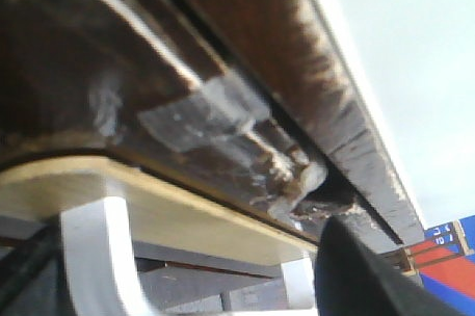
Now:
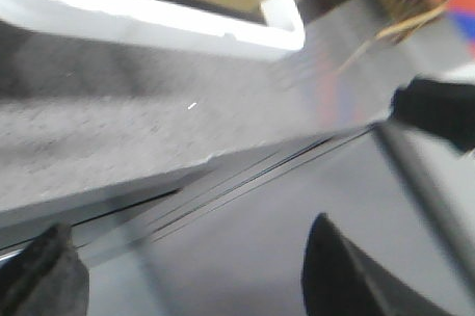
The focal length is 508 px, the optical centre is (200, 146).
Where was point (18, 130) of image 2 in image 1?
out of view
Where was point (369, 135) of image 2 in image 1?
out of view
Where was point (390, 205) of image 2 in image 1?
out of view
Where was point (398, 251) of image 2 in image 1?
out of view
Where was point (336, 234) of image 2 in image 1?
on the gripper
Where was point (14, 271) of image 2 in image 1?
on the gripper
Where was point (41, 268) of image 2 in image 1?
on the gripper
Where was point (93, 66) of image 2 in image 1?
out of view
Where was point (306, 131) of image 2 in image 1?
out of view
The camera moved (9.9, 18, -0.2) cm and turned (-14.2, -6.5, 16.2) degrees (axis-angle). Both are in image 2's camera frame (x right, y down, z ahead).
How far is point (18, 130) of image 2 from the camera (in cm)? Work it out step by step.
Match in image 1: out of view, so can't triangulate
Estimated depth: about 27.0 cm
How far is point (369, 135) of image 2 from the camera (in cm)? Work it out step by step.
Match in image 1: out of view, so can't triangulate
Estimated depth: about 86.0 cm
